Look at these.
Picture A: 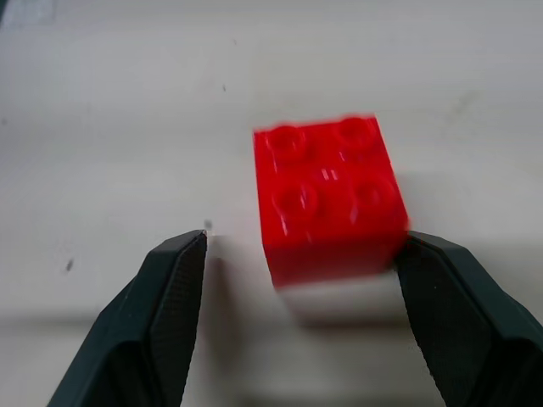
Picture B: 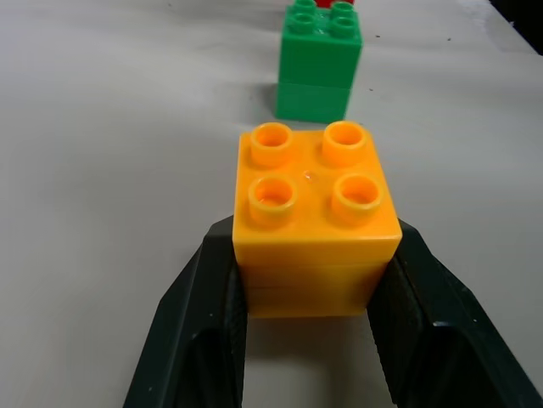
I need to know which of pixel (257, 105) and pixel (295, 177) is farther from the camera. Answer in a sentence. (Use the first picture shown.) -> Pixel (257, 105) is farther.
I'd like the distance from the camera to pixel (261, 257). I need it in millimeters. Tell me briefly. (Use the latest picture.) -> Around 68 mm.
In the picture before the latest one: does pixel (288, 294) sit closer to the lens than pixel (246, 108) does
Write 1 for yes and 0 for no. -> 1
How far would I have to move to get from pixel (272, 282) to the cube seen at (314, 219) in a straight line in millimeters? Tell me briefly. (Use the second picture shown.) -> About 19 mm.
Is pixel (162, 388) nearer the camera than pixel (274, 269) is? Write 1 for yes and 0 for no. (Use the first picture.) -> 1
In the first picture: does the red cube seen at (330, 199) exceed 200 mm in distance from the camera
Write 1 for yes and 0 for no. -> 0
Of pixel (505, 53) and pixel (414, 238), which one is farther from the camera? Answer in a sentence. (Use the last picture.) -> That would be pixel (505, 53).
